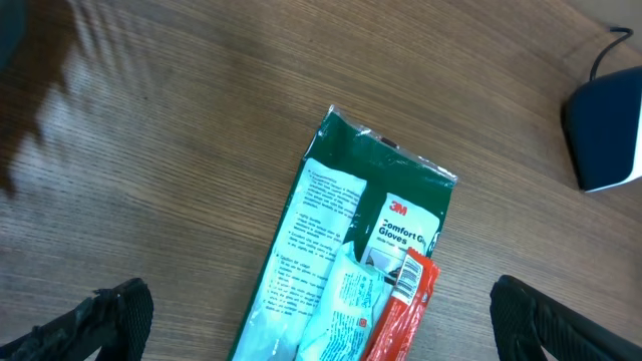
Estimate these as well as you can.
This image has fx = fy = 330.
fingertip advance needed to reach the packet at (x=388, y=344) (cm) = 7.5
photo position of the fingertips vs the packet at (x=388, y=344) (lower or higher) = higher
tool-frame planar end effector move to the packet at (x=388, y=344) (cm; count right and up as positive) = (4.5, -11.9)
